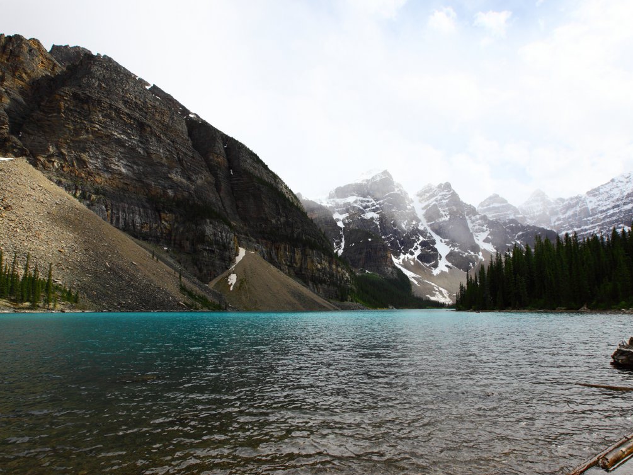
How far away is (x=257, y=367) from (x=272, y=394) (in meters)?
7.07

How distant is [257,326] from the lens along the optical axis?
62535 mm

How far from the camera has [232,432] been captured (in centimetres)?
1197

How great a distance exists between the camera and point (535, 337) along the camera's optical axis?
3768 centimetres

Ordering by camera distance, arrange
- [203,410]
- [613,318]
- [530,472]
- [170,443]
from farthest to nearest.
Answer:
1. [613,318]
2. [203,410]
3. [170,443]
4. [530,472]

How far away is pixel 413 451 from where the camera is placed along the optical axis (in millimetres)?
10165

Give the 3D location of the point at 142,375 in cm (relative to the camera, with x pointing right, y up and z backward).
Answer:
(-972, -778, -2062)

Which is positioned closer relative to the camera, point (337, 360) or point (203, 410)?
point (203, 410)

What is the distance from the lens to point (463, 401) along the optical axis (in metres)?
14.9

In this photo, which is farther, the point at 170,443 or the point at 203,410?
the point at 203,410

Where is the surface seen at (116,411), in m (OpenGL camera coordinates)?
(-7.67, -6.71, -14.20)

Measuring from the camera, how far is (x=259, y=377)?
67.8 ft

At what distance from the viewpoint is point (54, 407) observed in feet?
48.0

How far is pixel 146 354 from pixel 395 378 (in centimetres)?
1937

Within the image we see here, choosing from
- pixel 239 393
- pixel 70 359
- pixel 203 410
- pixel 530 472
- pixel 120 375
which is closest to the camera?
pixel 530 472

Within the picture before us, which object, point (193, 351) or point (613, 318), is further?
point (613, 318)

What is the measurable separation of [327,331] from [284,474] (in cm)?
4652

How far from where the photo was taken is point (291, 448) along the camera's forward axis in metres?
10.5

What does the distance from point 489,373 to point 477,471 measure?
43.2 ft

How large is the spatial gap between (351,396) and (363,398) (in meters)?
0.58

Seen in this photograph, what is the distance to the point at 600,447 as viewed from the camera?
10.1m

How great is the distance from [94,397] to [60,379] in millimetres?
5089

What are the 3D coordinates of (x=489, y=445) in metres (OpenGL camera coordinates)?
(5.16, -6.20, -10.43)
